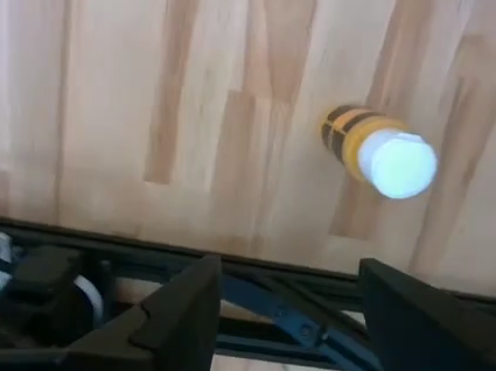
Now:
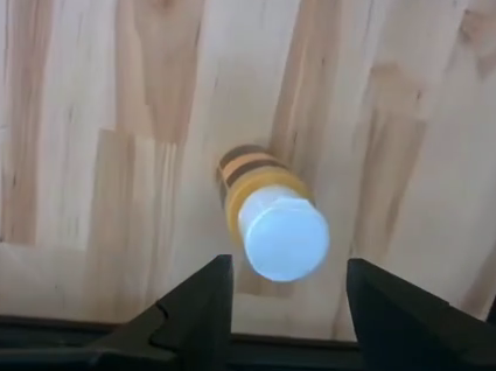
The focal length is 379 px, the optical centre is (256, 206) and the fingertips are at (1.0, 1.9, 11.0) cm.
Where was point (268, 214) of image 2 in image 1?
[390, 145]
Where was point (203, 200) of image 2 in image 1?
[307, 151]
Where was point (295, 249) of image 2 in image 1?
[409, 171]
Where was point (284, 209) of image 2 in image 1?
[402, 141]
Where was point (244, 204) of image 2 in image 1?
[364, 141]
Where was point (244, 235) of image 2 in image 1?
[369, 161]
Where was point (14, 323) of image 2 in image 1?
[152, 247]
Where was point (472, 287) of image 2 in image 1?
out of view
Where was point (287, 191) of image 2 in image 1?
[401, 131]
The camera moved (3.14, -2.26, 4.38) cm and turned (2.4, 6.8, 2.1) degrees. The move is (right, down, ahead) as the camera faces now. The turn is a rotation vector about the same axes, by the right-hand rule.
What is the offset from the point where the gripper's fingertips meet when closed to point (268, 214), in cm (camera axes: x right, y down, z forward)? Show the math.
Same point in image 1: (390, 145)
Lens distortion: small
Corrected for the turn = (390, 145) rotated by (-2.4, -6.8, -2.1) degrees = (339, 159)
Shift in x = 339 − 268 = 71 px
Pixels from centre = 339 − 256 = 83 px
Depth = (focal length × move right − pixels from centre × move ahead) ÷ shift = (379 × 3.14 − 83 × 4.38) ÷ 71 = (1190.06 − 363.54) ÷ 71 = 826.52 ÷ 71 = 11.6 cm
Right of the camera = (x − centre x) × depth ÷ focal length = (268 − 256) × 11.6 ÷ 379 = 0.4 cm
Down from the camera = (y − centre y) × depth ÷ focal length = (214 − 206) × 11.6 ÷ 379 = 0.2 cm
Offset = (right, down, depth) − fingertips = (0.4, 0.2, 11.6) − (1.0, 1.9, 11.0) = (-0.6, -1.7, 0.6) cm
If I closed now, would that point be between the fingertips? maybe
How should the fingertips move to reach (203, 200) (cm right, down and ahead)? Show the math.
Same point in image 1: (307, 151)
Lens distortion: small
Corrected for the turn = (307, 151) rotated by (-2.4, -6.8, -2.1) degrees = (260, 167)
Shift in x = 260 − 203 = 57 px
Pixels from centre = 260 − 256 = 4 px
Depth = (focal length × move right − pixels from centre × move ahead) ÷ shift = (379 × 3.14 − 4 × 4.38) ÷ 57 = (1190.06 − 17.52) ÷ 57 = 1172.54 ÷ 57 = 20.6 cm
Right of the camera = (x − centre x) × depth ÷ focal length = (203 − 256) × 20.6 ÷ 379 = -2.9 cm
Down from the camera = (y − centre y) × depth ÷ focal length = (200 − 206) × 20.6 ÷ 379 = -0.3 cm
Offset = (right, down, depth) − fingertips = (-2.9, -0.3, 20.6) − (1.0, 1.9, 11.0) = (-3.9, -2.2, 9.6) cm
If I closed now, would that point be between the fingertips? no
